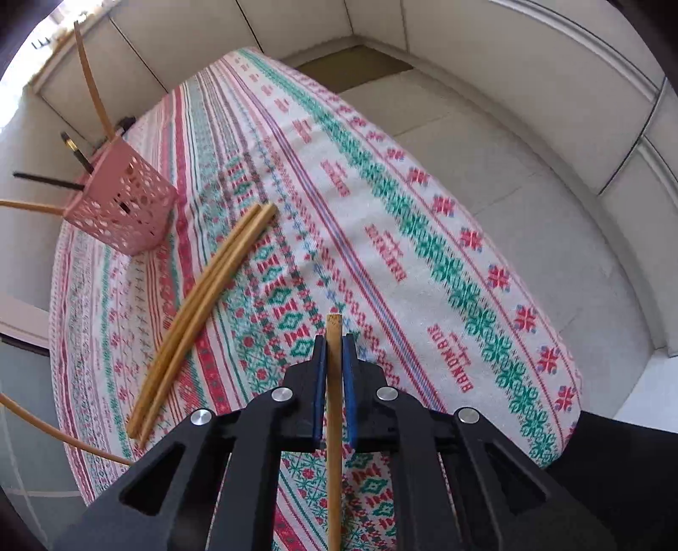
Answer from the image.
Find any loose chopsticks and give the pixel. It may not be in the frame, in which case answer "absent". (207, 300)
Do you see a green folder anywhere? no
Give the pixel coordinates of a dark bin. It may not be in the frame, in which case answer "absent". absent
